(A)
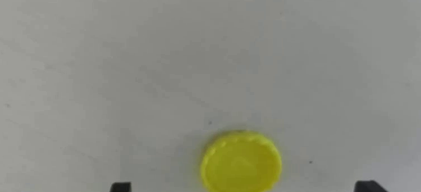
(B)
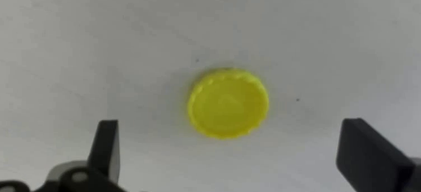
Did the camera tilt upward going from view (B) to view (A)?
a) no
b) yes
b) yes

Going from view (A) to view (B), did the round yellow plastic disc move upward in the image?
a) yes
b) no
a) yes

